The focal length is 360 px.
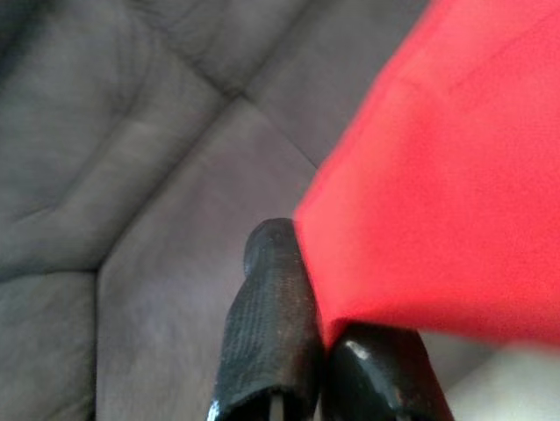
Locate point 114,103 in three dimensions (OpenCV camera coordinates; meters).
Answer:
(-0.281, -0.182, 0.602)

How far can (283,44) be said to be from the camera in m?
0.608

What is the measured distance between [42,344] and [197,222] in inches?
12.78

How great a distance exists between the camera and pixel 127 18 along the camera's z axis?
570mm

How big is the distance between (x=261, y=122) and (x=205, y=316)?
30.6 centimetres

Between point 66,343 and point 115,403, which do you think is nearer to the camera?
point 115,403

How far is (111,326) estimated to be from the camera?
1.886ft

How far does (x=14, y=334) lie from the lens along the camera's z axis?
1.919 feet

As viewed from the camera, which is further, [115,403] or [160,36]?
[160,36]

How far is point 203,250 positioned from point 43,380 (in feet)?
1.022

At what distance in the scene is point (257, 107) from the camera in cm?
60.3

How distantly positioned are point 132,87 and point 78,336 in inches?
16.78

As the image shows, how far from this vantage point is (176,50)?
0.604 meters

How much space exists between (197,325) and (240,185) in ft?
0.637

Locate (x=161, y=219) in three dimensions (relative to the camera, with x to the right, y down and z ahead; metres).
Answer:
(-0.206, 0.015, 0.615)

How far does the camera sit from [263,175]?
0.484 m

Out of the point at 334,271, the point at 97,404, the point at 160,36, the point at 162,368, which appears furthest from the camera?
the point at 160,36

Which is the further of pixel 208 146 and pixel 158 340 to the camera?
pixel 208 146

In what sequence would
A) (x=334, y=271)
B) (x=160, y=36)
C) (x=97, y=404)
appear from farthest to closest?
(x=160, y=36) > (x=97, y=404) > (x=334, y=271)

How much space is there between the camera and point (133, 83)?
600 mm

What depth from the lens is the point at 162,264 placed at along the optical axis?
0.540 metres

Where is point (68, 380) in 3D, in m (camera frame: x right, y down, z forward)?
(-0.315, 0.253, 0.528)

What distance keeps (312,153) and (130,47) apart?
37.2 cm
